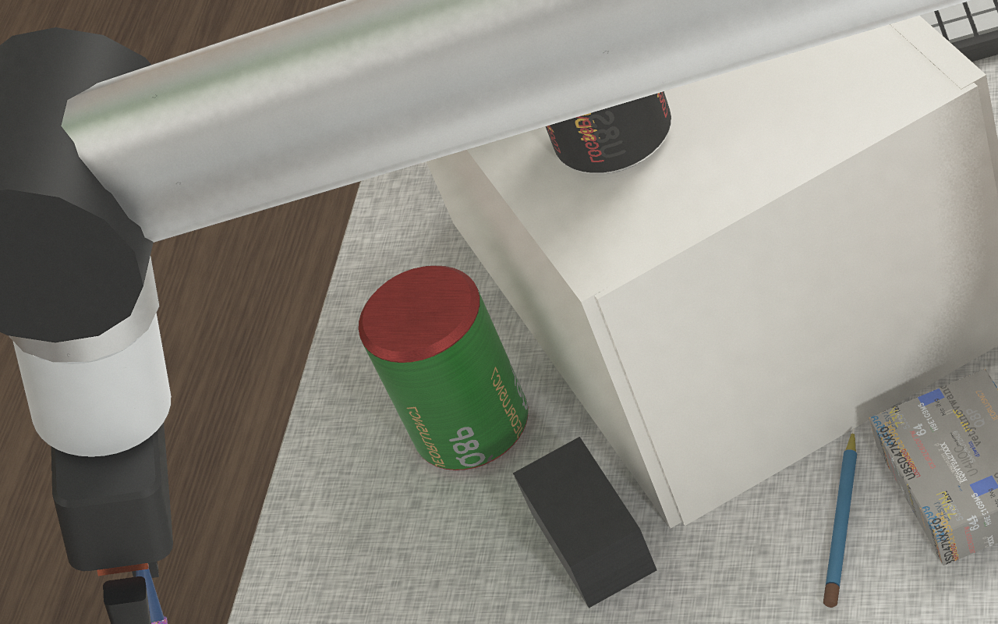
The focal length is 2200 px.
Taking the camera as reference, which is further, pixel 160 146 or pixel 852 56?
pixel 852 56

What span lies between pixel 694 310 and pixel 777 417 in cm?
11.3

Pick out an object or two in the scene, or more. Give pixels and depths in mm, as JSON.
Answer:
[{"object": "box", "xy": [947, 462], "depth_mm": 1191}, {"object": "can", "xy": [444, 366], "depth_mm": 1257}]

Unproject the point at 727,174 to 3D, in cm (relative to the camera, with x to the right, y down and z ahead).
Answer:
(11.9, -7.2, 114.7)

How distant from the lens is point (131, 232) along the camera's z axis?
862mm

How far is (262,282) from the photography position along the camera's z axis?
278.8 cm

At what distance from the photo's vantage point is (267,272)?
279.8 centimetres

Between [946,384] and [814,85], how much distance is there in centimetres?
20.6

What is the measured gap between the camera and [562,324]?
1.226m

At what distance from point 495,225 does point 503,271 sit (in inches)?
3.35

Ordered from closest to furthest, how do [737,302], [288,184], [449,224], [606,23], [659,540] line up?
[606,23] < [288,184] < [737,302] < [659,540] < [449,224]

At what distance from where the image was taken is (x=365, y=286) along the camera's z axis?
146.0 centimetres

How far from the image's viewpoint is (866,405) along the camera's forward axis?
1.254 m

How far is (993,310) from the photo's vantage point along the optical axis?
49.23 inches

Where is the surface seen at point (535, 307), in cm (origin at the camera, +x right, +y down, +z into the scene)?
(2.1, -0.3, 130.2)

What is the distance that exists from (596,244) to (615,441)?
176 mm

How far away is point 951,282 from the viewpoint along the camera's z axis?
1221 mm

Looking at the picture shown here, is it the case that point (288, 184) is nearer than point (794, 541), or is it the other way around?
point (288, 184)
